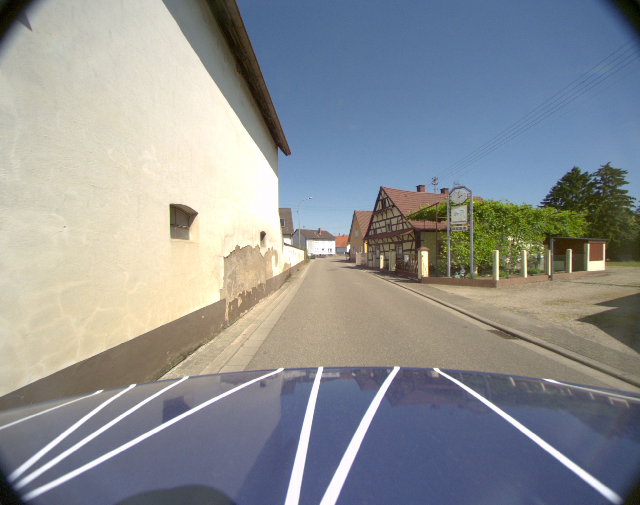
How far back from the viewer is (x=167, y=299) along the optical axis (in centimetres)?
280

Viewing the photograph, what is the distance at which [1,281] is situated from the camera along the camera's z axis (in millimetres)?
1397

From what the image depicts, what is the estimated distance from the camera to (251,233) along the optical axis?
587 cm

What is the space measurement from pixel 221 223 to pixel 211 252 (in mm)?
686

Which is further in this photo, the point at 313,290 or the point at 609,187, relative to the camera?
the point at 609,187

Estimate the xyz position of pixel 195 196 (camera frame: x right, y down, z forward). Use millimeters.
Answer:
(-1910, -882, 3405)

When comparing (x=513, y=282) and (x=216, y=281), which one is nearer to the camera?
(x=216, y=281)

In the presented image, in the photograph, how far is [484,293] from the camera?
8437 millimetres

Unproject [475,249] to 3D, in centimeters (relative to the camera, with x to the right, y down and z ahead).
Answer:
(778, -29, 1132)

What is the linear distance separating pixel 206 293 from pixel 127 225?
1.76 metres

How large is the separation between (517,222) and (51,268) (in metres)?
17.3

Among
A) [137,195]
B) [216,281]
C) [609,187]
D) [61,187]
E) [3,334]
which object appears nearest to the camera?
[3,334]

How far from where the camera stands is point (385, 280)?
1303 cm

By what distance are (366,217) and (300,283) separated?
24673 mm

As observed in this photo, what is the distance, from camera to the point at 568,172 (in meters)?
41.4

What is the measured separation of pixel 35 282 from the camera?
61.2 inches

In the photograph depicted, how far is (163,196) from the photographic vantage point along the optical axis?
2765 millimetres

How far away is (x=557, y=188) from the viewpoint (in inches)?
1673

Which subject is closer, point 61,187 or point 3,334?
point 3,334

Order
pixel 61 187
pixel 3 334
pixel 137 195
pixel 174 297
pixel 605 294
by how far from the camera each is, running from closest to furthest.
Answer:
1. pixel 3 334
2. pixel 61 187
3. pixel 137 195
4. pixel 174 297
5. pixel 605 294

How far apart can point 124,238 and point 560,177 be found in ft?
215

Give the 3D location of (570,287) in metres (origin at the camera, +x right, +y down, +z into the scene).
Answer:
(10.16, 1.34, 9.15)

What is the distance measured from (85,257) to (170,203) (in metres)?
1.23
